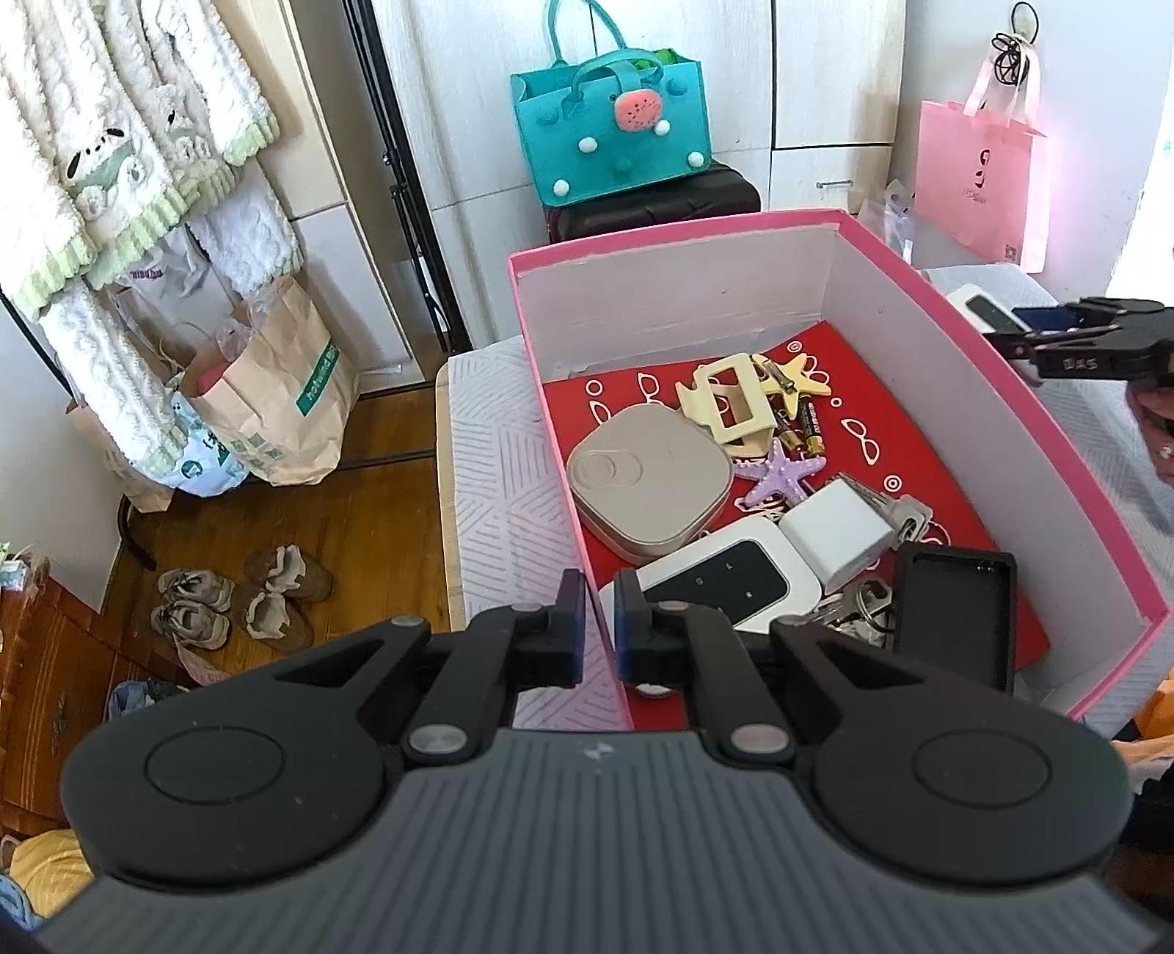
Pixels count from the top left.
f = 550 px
1. Please check if the beige case's width goes beyond 0.04 m. Answer in JSON.
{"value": true}
2. What's the range from the camera to the pink box (metres)? Answer in JSON.
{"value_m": 0.308}
3. From where this photo was taken, how far away is the white charger @ <837, 534> (metres)? Answer in JSON.
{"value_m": 0.233}
